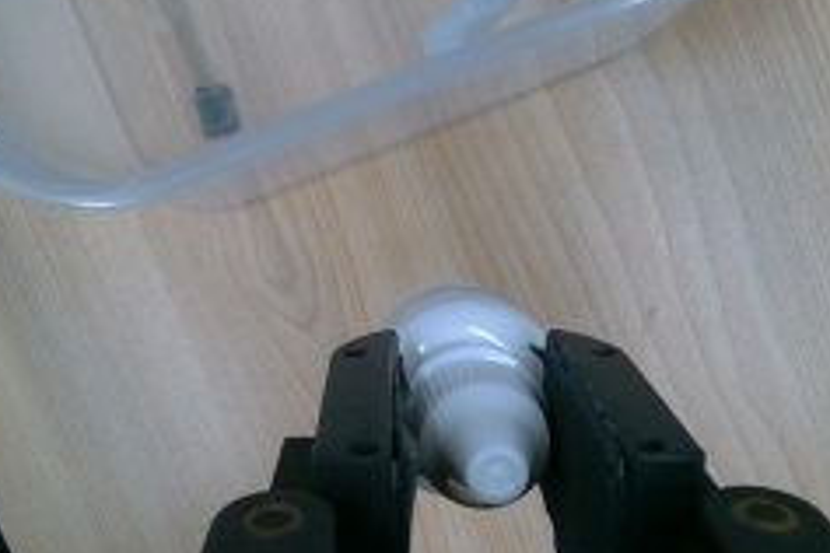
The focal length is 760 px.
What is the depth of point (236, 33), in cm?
22.7
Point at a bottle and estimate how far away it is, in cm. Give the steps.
Pixel: (471, 358)
Edge pixels: (410, 397), (540, 393)
Apparent size = √((540 − 410)² + (397 − 393)²) = 130 px
Physical size ≈ 1.6 cm
Depth = focal length × physical size ÷ apparent size = 760 × 1.6 ÷ 130 = 9.4 cm
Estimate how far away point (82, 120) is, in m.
0.229
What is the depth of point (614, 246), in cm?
23.9
